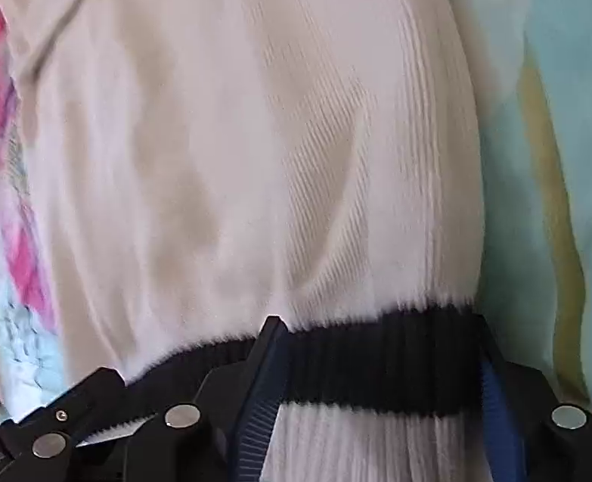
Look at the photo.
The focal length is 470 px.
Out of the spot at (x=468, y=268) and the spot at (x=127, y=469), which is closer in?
The spot at (x=127, y=469).

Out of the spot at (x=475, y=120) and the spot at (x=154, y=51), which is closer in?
The spot at (x=475, y=120).

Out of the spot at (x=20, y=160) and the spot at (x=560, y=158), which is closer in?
The spot at (x=560, y=158).

